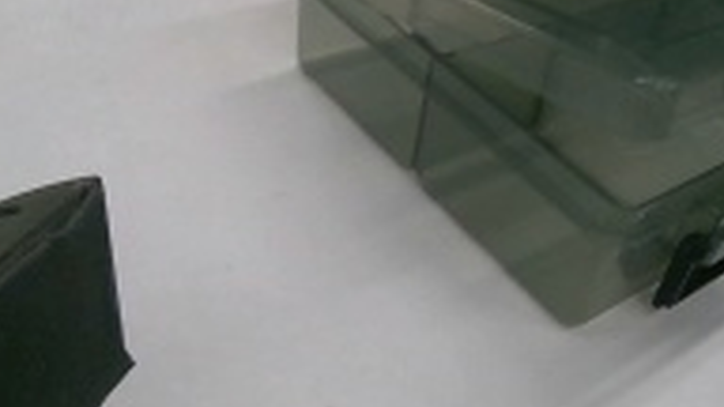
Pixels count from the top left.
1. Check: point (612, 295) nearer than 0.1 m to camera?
no
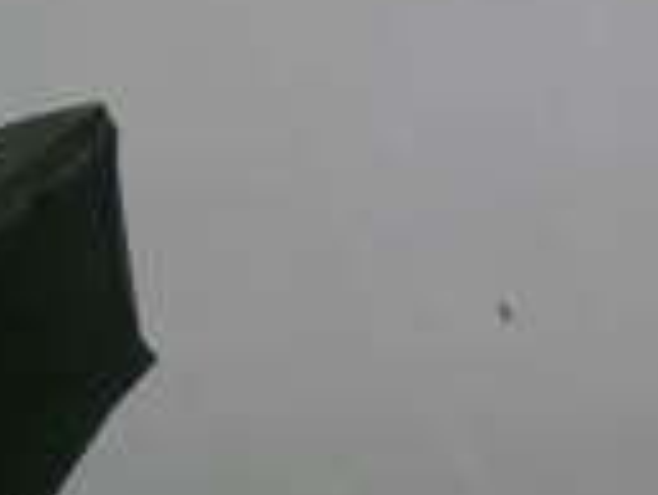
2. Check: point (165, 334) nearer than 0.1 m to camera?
no
